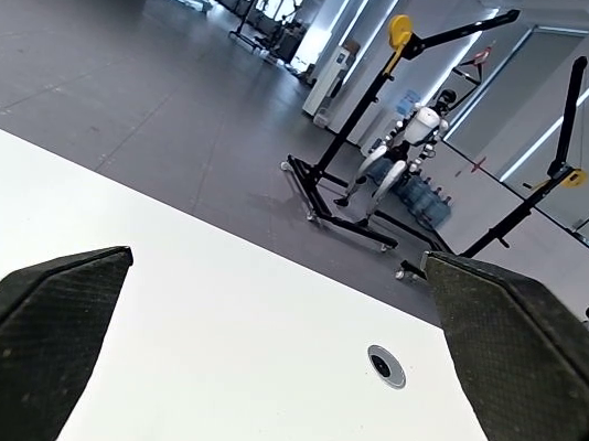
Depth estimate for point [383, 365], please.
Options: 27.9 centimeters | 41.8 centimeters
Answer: 41.8 centimeters
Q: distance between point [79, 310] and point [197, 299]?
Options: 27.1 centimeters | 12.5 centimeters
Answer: 27.1 centimeters
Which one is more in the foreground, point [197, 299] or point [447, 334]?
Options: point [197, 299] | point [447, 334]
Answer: point [447, 334]
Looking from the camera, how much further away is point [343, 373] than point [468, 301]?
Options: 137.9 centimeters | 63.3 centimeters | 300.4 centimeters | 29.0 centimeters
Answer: 29.0 centimeters
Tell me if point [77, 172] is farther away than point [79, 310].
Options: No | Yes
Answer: Yes
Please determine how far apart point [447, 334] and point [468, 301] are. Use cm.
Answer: 1.5 centimeters
